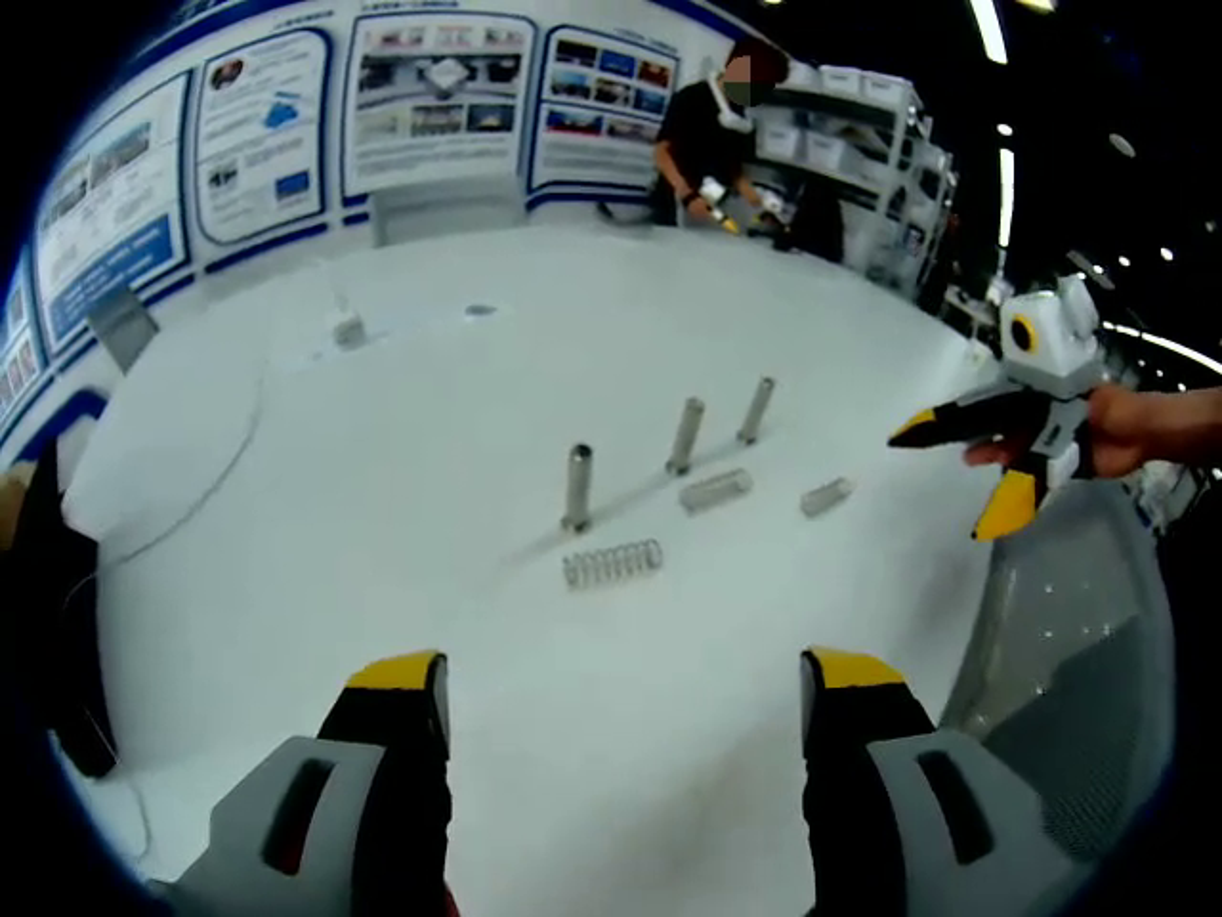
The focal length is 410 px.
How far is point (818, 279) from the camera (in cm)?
98.1
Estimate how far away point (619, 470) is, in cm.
28.0
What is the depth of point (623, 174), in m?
2.069
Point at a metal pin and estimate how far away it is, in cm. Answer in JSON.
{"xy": [694, 411], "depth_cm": 24.8}
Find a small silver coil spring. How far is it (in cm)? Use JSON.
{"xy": [592, 568], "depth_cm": 21.9}
